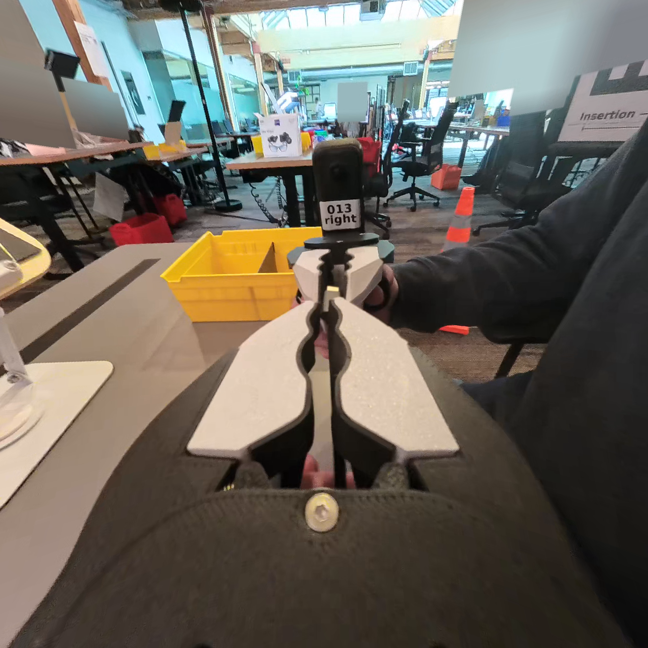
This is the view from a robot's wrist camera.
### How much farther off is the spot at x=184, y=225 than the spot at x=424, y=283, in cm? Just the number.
300.6

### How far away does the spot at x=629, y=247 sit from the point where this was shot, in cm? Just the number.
20.7

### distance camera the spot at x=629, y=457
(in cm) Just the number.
17.7

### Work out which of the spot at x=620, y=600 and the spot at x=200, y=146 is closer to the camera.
spot at x=620, y=600

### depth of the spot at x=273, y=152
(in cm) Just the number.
180.0

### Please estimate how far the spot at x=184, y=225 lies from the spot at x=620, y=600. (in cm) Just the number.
393.9

